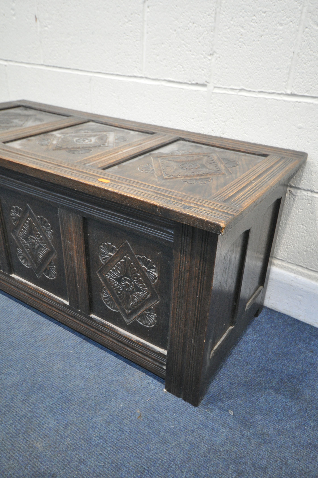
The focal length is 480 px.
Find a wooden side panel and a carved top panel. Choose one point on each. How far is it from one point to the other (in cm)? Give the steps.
Wooden side panel: at (244, 284), depth ≈ 121.1 cm
Carved top panel: at (188, 168), depth ≈ 112.5 cm
Offset across the image ≈ 31.6 cm
Depth offset = 121.1 - 112.5 = 8.6 cm
Straight-line distance = √(offset across the image² + depth offset²) = √(31.6² + 8.6²) = 32.7 cm
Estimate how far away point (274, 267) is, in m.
1.45
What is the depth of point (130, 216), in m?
1.04
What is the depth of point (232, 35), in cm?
124.9
